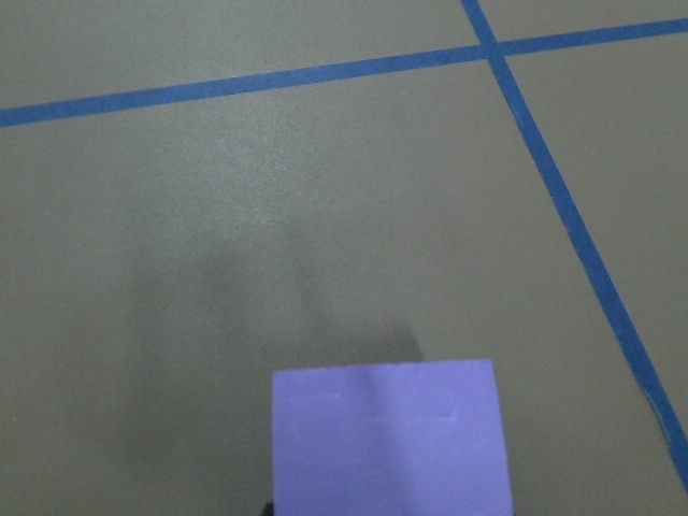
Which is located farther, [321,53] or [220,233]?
[321,53]

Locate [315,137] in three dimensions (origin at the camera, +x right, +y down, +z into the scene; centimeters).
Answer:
(-1.4, -5.8, 24.1)

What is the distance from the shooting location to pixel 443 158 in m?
0.242

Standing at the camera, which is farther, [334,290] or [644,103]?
[644,103]

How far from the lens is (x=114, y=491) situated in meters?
0.177

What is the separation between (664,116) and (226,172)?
0.753 ft

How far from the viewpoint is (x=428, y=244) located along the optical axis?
8.78 inches

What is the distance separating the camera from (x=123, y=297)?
0.204 meters

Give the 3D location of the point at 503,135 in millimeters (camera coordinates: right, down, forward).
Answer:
(80, -60, 249)

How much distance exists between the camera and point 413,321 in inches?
8.21

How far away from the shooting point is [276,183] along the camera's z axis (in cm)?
23.0

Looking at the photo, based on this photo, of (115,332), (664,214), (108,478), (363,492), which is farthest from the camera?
(664,214)

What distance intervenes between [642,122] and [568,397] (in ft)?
0.508

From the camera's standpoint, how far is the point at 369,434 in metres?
0.129

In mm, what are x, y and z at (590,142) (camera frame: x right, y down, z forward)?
(125, -58, 252)

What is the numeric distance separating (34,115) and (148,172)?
64 mm

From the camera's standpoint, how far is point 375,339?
0.672 feet

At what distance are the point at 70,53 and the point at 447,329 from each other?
0.758 ft

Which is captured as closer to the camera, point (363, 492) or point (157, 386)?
point (363, 492)

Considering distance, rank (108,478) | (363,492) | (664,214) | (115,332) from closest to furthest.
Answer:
(363,492) → (108,478) → (115,332) → (664,214)

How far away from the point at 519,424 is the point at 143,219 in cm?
17.9

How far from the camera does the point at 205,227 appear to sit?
219mm

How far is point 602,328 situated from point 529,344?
0.113 feet
